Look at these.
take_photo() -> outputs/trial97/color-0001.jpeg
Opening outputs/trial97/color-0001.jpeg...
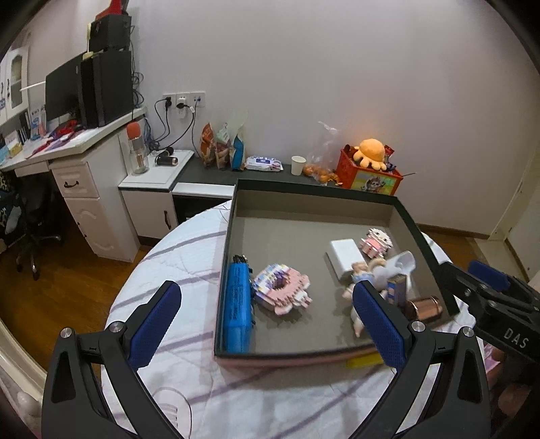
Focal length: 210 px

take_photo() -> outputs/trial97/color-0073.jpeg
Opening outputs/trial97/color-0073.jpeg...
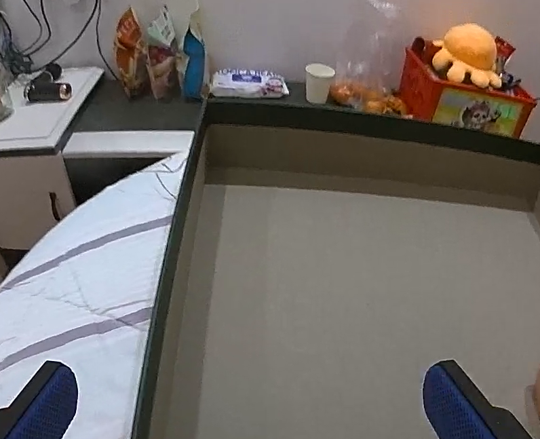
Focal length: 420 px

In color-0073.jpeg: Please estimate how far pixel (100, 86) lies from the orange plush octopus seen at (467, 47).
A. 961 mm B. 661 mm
A

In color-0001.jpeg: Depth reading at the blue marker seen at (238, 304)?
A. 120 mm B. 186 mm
B

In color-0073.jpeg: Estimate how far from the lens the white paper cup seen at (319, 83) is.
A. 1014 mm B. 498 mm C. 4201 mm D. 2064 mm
A

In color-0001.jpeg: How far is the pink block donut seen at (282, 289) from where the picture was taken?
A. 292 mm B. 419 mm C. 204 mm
C

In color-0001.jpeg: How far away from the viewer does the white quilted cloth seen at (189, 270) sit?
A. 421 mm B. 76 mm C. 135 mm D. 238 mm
D

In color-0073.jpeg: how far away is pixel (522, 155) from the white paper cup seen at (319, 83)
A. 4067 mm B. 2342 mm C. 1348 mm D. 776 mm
D

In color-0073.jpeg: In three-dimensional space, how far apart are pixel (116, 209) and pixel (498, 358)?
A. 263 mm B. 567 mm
A

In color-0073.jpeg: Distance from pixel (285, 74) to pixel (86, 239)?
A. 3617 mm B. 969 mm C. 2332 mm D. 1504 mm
B

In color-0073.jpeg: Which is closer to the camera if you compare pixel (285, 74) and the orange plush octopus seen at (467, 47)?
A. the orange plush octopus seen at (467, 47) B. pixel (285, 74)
A

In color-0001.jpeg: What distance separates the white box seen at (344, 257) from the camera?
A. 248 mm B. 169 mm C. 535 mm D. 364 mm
A

